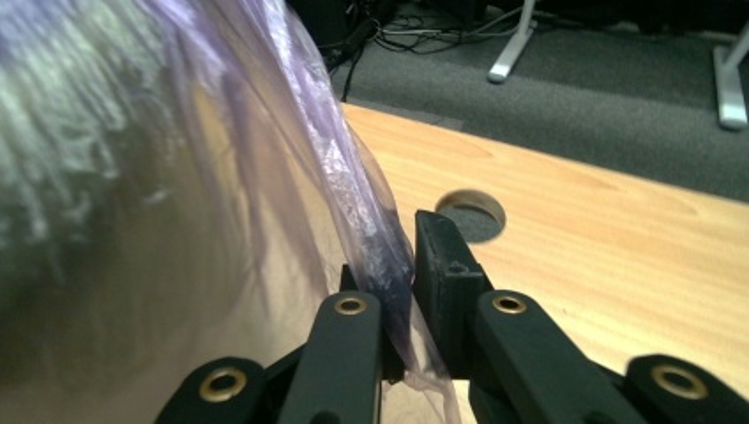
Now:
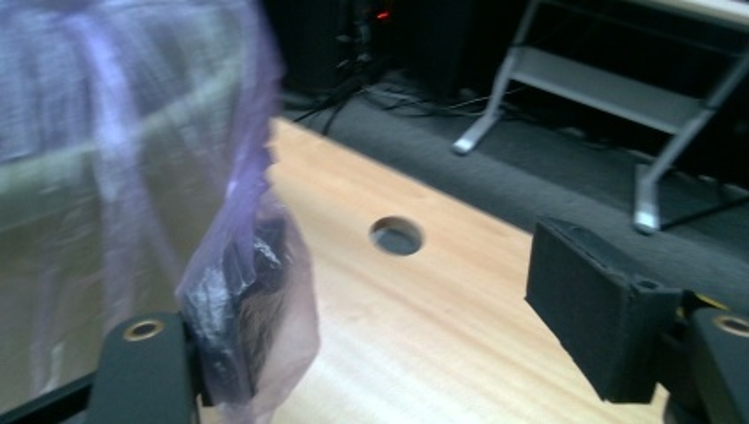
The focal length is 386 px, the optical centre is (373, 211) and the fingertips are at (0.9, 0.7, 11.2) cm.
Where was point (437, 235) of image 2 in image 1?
[522, 205]
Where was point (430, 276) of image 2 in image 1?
[528, 264]
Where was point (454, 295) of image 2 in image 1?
[567, 286]
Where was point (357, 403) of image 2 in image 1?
out of view
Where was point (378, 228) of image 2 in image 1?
[442, 207]
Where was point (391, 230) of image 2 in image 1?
[458, 206]
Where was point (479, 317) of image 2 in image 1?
[609, 312]
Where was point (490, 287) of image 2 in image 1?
[613, 266]
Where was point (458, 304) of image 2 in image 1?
[574, 298]
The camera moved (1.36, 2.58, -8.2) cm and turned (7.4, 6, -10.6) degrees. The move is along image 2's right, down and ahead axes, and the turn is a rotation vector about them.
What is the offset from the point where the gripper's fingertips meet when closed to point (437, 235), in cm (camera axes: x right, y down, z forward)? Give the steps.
Match in image 1: (522, 205)
Lens distortion: small
Without the rotation = (522, 205) rotated by (-7.4, -6, 10.6) degrees = (473, 277)
Parallax in y = 277 - 235 = 42 px
Pixels from centre = 277 - 211 = 66 px
Depth = (focal length * move down - pixels from centre * move ahead) / parallax = (386 * 2.58 - 66 * (-8.2)) / 42 = (995.88 - (-541.2)) / 42 = 1537.08 / 42 = 36.6 cm
Right of the camera = (x - centre x) * depth / focal length = (437 - 373) * 36.6 / 386 = 6.1 cm
Down from the camera = (y - centre y) * depth / focal length = (235 - 211) * 36.6 / 386 = 2.3 cm
Offset = (right, down, depth) - fingertips = (6.1, 2.3, 36.6) - (0.9, 0.7, 11.2) = (5.2, 1.6, 25.4) cm
Is that point where the fingertips would close? no
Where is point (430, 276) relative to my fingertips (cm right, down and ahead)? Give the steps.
Match in image 1: (528, 264)
Lens distortion: small
Without the rotation = (528, 264) rotated by (-7.4, -6, 10.6) degrees = (470, 337)
Parallax in y = 337 - 276 = 61 px
Pixels from centre = 337 - 211 = 126 px
Depth = (focal length * move down - pixels from centre * move ahead) / parallax = (386 * 2.58 - 126 * (-8.2)) / 61 = (995.88 - (-1033.2)) / 61 = 2029.08 / 61 = 33.3 cm
Right of the camera = (x - centre x) * depth / focal length = (430 - 373) * 33.3 / 386 = 4.9 cm
Down from the camera = (y - centre y) * depth / focal length = (276 - 211) * 33.3 / 386 = 5.6 cm
Offset = (right, down, depth) - fingertips = (4.9, 5.6, 33.3) - (0.9, 0.7, 11.2) = (4.0, 4.9, 22.1) cm
Is that point where the fingertips would close? no
